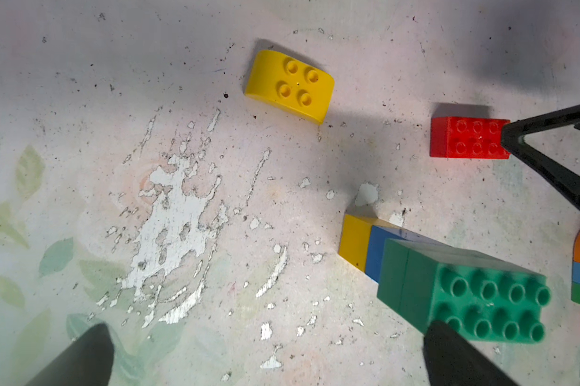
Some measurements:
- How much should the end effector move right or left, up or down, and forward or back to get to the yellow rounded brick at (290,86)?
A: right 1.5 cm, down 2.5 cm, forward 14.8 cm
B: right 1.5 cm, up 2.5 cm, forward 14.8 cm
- B
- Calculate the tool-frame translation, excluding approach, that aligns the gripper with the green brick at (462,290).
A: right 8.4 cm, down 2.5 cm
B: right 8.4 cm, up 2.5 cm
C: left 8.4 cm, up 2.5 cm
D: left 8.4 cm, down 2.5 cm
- A
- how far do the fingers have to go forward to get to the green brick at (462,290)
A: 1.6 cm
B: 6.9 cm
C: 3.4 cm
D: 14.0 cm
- C
